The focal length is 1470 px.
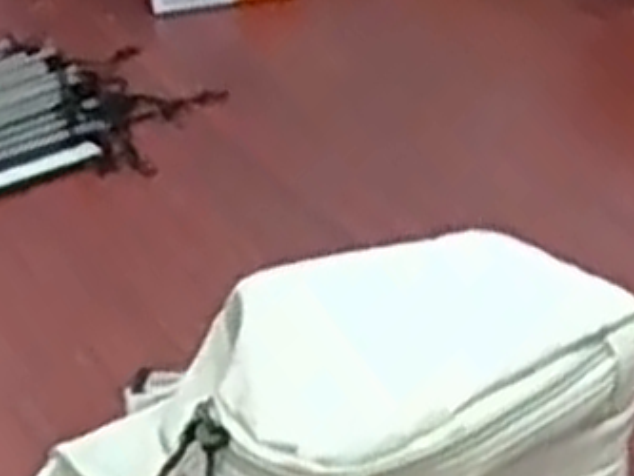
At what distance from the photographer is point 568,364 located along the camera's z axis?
0.516 m

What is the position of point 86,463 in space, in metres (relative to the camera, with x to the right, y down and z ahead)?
(-0.085, 0.083, 0.543)

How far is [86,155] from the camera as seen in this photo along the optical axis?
32.60 inches

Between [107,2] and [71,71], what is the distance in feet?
0.606

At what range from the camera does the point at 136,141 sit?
2.778ft

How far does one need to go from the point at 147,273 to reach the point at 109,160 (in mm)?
89

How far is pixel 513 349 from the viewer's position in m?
0.513

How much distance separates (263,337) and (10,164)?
1.120 ft

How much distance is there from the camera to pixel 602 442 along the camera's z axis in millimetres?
541

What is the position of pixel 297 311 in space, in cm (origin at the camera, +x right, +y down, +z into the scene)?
(-0.7, 2.6, 52.0)

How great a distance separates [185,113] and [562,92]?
11.06 inches

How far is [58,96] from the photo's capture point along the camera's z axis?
86.4 centimetres

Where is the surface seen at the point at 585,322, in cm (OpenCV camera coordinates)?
(9.5, 3.0, 52.7)

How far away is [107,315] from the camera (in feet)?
2.964

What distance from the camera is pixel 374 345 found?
0.508 m

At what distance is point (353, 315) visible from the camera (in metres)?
0.520

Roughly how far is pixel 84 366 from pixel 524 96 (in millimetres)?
351
